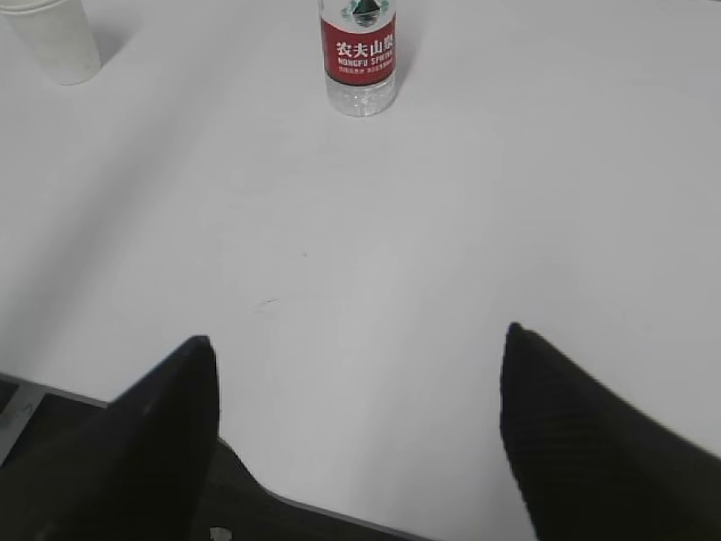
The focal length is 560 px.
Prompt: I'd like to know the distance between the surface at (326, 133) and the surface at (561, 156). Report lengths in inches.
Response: Approx. 8.0in

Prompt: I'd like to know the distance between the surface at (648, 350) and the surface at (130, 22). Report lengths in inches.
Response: Approx. 23.6in

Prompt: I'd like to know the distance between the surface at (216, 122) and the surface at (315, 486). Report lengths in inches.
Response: Approx. 13.2in

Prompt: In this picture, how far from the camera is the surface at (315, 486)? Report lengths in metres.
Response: Approx. 0.330m

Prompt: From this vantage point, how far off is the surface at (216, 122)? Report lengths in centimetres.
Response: Approx. 51.2cm

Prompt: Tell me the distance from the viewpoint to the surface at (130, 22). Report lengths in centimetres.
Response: Approx. 61.1cm

